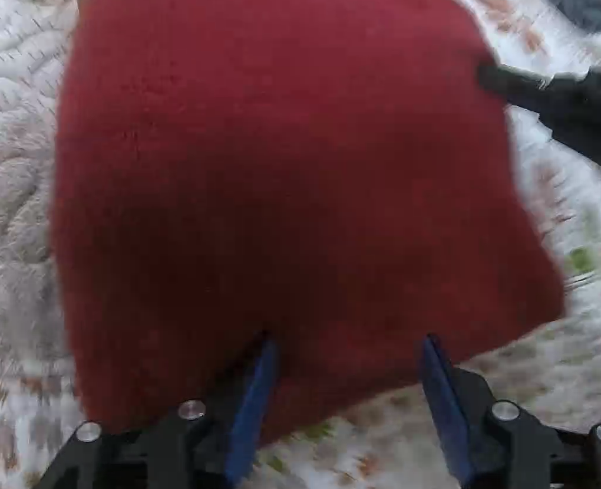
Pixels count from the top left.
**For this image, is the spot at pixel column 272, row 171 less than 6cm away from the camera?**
nope

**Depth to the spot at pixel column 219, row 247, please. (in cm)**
Roughly 12.2cm.

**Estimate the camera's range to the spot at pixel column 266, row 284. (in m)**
It's roughly 0.126m from the lens.

